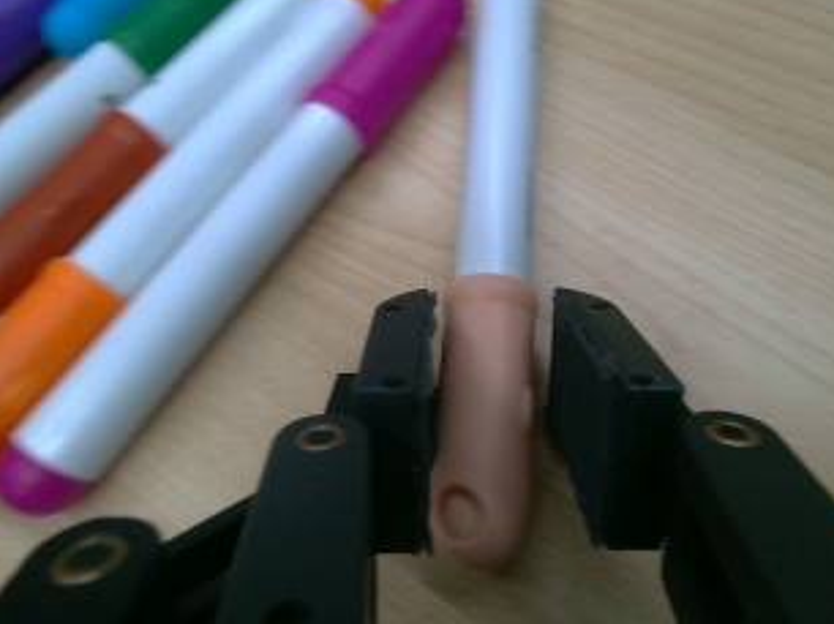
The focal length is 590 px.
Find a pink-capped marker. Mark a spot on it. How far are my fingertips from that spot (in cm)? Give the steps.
Where the fingertips would meet: pixel (489, 342), depth ≈ 11.2 cm
Pink-capped marker: pixel (69, 440), depth ≈ 9.8 cm
Forward = object depth - fingertip depth = 9.8 - 11.2 = -1.4 cm
Right of the fingertips ≈ -7.1 cm
Down from the fingertips ≈ 1.5 cm
Straight-line distance = √(forward² + right² + down²) = √((-1.4)² + (-7.1)² + 1.5²) = 7.4 cm
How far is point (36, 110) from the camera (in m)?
0.122
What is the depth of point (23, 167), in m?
0.121
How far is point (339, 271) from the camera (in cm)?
12.3
